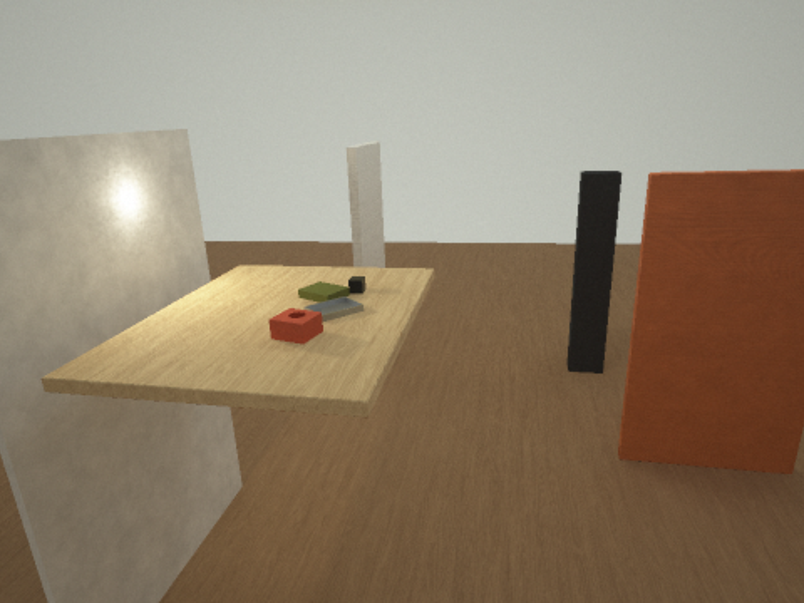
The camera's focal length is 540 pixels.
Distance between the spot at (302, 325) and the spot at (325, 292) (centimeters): 26.2
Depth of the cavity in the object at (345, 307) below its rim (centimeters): 1.3
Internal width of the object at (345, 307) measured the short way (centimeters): 7.7
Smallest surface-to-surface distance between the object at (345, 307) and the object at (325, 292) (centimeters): 1.3
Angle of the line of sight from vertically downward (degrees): 71
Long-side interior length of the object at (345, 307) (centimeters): 10.5
